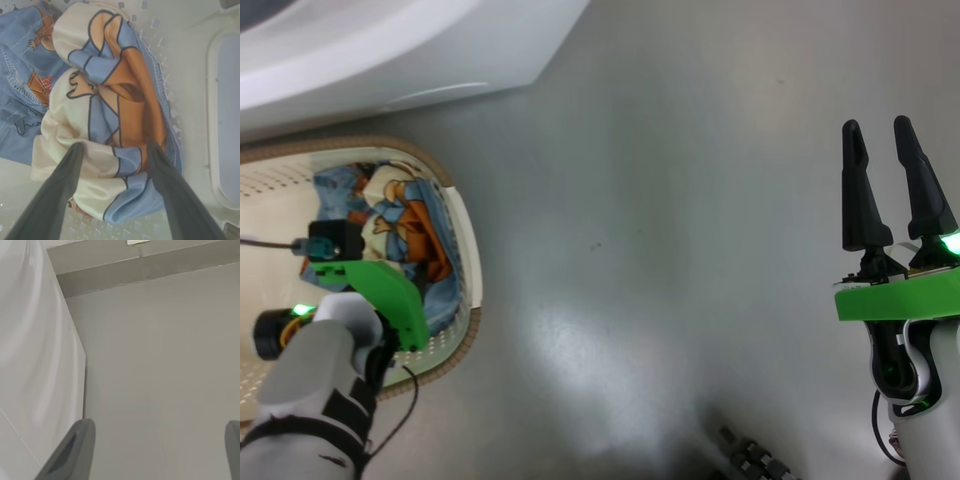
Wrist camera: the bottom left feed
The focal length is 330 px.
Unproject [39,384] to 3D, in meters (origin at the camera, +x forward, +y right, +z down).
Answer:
(0.459, -0.111, 0.035)

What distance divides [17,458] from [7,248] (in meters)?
0.274

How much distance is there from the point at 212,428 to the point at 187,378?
0.146 metres

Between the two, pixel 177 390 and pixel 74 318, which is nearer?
pixel 177 390

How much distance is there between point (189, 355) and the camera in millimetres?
739

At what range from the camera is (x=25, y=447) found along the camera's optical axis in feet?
1.218

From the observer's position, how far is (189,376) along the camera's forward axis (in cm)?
68.5

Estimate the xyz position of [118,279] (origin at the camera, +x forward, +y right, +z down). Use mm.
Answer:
(1058, -8, -245)

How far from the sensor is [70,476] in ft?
0.273

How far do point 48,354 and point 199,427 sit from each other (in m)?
0.286

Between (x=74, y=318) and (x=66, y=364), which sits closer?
(x=66, y=364)

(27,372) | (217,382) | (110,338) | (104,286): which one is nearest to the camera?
(27,372)

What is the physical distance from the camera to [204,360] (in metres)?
0.713

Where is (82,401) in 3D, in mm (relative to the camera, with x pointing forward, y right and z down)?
(680, -78, 86)

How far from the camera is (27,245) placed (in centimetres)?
54.9

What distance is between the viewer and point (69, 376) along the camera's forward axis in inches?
24.22

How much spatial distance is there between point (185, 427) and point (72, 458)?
516mm

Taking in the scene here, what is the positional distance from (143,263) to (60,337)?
51.4 centimetres

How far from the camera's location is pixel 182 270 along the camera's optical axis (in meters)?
1.043

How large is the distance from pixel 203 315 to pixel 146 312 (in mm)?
155

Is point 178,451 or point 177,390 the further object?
point 177,390

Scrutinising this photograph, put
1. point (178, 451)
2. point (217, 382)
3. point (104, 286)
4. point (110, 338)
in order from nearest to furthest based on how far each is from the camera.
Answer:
point (178, 451), point (217, 382), point (110, 338), point (104, 286)

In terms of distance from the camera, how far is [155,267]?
3.406 ft
